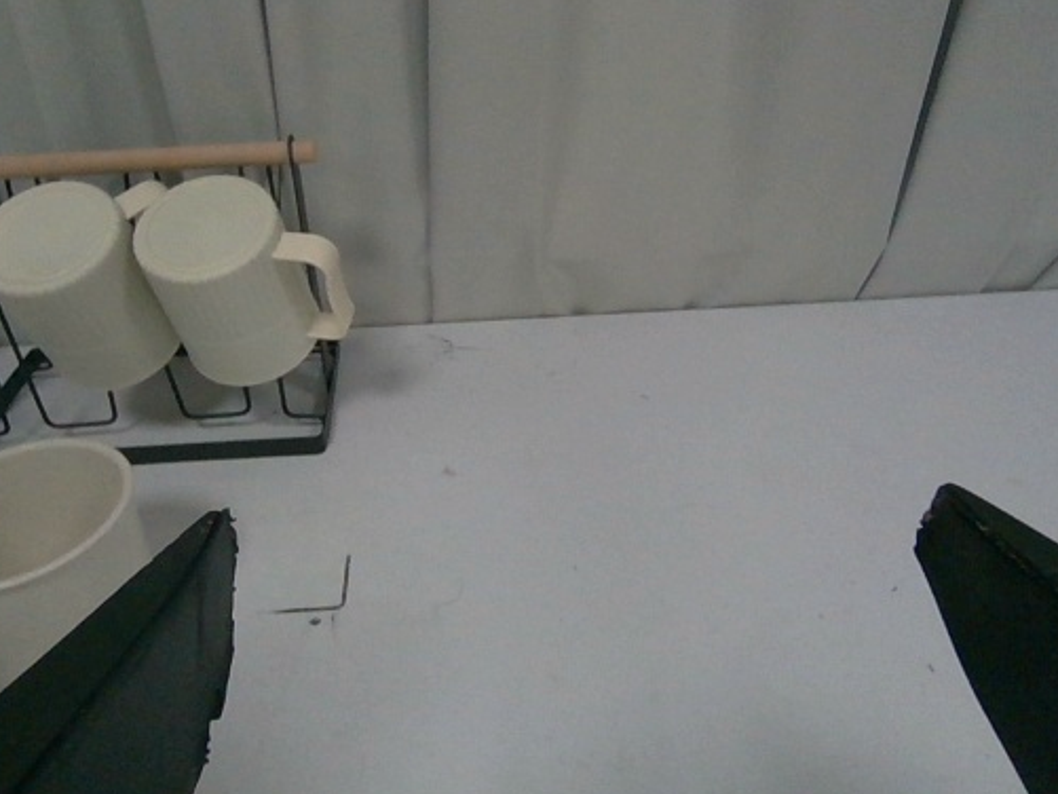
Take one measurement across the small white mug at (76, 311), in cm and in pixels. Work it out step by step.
Physical size: about 11.1 cm
Opposite edges: (62, 181), (85, 385)
Size in pixels = sqrt((85 - 62)^2 + (385 - 181)^2) = 205 px
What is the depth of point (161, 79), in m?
0.49
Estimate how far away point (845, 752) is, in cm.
33.9
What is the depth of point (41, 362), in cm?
57.0
